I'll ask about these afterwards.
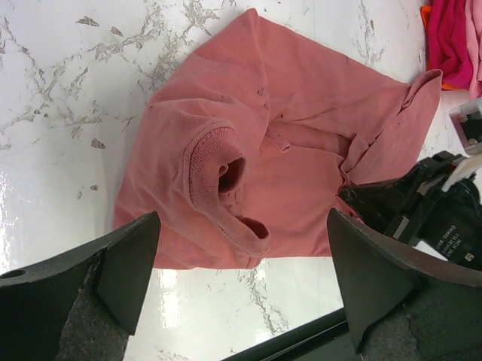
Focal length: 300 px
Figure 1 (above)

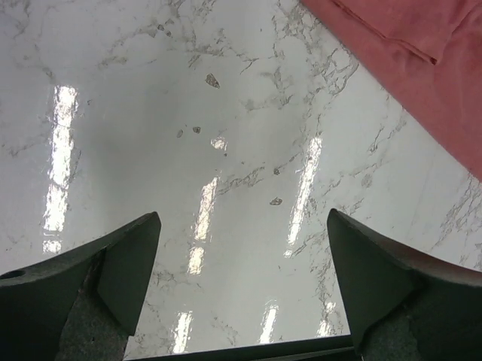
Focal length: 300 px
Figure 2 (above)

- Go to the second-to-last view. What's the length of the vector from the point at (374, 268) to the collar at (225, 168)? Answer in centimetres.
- approx. 10.8 cm
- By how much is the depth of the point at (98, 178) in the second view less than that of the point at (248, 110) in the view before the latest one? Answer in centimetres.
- 7.1 cm
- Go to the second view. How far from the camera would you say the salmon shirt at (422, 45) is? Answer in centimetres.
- approx. 24.7 cm
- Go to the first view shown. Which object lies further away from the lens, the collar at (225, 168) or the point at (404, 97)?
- the point at (404, 97)
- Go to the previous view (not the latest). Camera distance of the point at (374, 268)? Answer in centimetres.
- approx. 9.4 cm
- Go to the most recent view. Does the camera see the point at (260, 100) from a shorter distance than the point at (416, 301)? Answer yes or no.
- no
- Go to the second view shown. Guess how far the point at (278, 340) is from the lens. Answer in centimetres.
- approx. 28.0 cm
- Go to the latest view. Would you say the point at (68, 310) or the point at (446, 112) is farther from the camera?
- the point at (446, 112)
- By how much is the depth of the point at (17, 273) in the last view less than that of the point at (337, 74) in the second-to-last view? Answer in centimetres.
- 27.7 cm
